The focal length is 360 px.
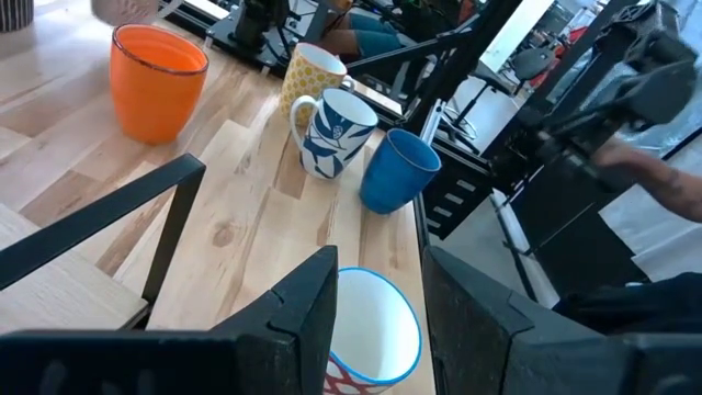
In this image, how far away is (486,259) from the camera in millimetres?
2289

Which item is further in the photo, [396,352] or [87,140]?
[87,140]

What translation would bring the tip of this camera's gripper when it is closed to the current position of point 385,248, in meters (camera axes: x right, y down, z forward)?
(0.033, 0.045, 0.367)

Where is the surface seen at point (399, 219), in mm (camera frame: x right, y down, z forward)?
(70, 29, 538)

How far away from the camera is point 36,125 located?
0.348 meters

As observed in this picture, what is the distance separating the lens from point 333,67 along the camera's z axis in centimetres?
54.7

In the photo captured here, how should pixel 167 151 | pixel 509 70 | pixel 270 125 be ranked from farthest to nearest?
pixel 509 70
pixel 270 125
pixel 167 151

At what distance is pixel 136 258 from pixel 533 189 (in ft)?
9.424

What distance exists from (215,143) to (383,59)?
14.20 inches

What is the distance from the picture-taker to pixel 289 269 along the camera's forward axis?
376 mm

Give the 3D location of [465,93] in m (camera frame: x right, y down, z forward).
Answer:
(1.119, -1.065, 3.535)

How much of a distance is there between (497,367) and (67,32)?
0.629 metres

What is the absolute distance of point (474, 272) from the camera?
0.278 feet

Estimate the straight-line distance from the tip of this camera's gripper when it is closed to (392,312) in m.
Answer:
0.166

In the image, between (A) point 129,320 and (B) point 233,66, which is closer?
(A) point 129,320

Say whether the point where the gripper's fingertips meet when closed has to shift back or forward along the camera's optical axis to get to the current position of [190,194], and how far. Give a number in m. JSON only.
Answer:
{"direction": "forward", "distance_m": 0.072}

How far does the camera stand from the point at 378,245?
474 mm

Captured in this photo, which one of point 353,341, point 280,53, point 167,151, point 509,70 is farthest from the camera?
point 509,70

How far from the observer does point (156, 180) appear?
147 millimetres

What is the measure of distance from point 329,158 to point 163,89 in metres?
0.212

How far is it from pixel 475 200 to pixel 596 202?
184.0 centimetres

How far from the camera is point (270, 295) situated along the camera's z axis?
0.071m

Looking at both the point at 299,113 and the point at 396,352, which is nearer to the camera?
the point at 396,352

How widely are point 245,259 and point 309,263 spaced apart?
0.947ft

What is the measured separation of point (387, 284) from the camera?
0.276 meters

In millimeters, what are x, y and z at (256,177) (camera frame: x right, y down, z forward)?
(-123, -30, 451)

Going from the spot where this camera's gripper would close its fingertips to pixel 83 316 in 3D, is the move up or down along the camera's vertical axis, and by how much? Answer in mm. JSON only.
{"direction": "down", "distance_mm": 53}
